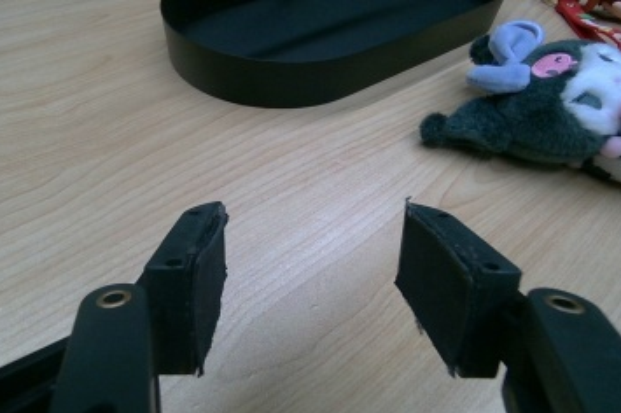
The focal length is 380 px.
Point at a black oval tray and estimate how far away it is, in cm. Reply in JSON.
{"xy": [326, 74], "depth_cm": 22.0}
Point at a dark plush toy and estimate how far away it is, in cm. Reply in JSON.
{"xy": [553, 105], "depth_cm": 17.9}
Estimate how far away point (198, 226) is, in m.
0.087
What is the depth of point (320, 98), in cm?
23.2
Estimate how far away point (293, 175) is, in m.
0.194
